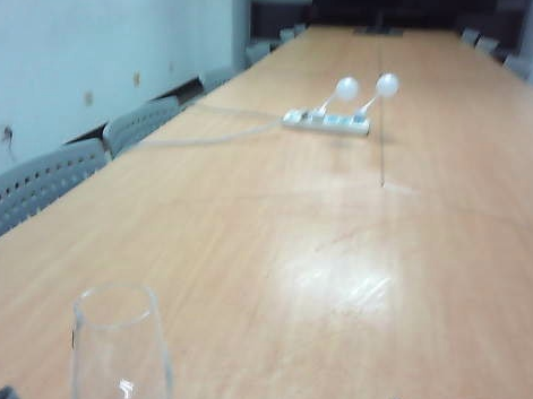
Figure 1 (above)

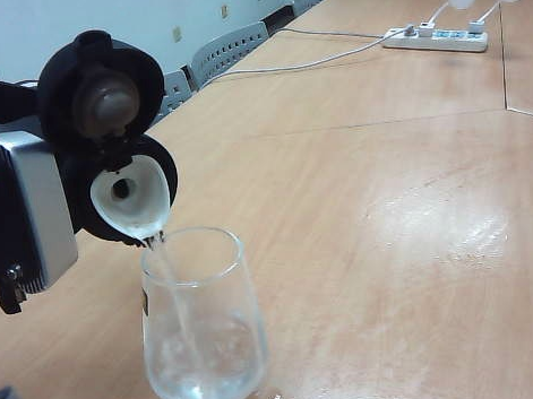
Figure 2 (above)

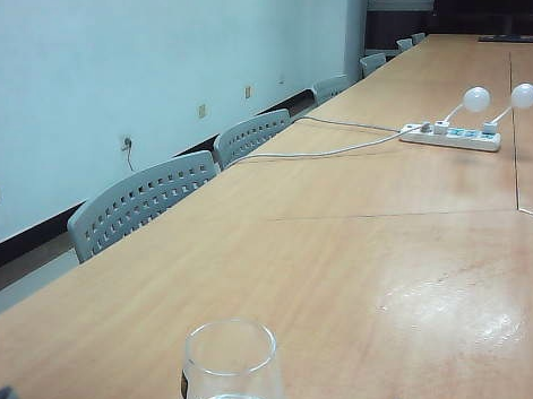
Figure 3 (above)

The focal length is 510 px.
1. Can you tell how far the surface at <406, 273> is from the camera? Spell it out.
eighty-six centimetres
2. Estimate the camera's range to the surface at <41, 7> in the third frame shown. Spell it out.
two hundred forty-eight centimetres
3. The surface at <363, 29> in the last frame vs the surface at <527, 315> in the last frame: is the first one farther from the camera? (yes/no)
yes
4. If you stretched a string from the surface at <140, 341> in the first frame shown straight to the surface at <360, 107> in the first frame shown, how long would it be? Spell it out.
one hundred eighty-two centimetres
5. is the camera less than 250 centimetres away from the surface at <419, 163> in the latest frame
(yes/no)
yes
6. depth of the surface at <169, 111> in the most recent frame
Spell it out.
three hundred sixty centimetres
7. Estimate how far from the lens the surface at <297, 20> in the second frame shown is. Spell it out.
one hundred ninety-seven centimetres
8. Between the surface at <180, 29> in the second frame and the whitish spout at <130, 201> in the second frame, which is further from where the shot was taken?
the surface at <180, 29> in the second frame
